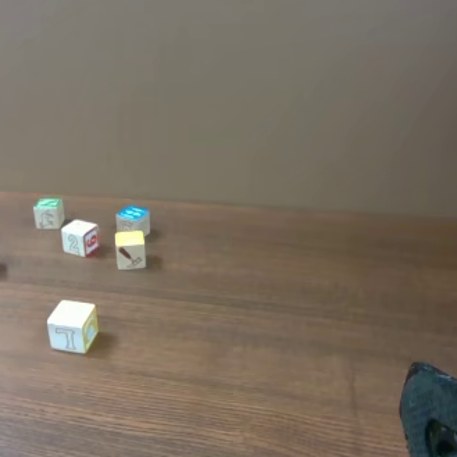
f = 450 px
What distance lies between the airplane cube at <79, 232> and the tips of the gripper in inches?
Answer: about 16.6 in
